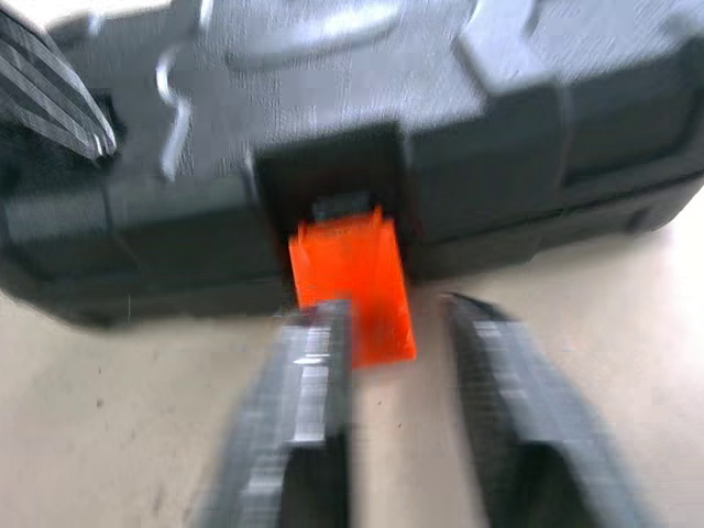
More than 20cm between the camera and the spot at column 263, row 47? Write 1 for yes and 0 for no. 0
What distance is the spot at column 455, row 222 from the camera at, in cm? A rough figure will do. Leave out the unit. 12
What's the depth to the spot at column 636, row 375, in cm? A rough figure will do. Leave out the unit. 12
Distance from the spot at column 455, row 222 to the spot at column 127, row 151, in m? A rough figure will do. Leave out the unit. 0.09
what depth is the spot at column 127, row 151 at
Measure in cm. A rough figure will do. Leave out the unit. 12
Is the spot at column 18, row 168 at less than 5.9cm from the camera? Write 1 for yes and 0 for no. 0
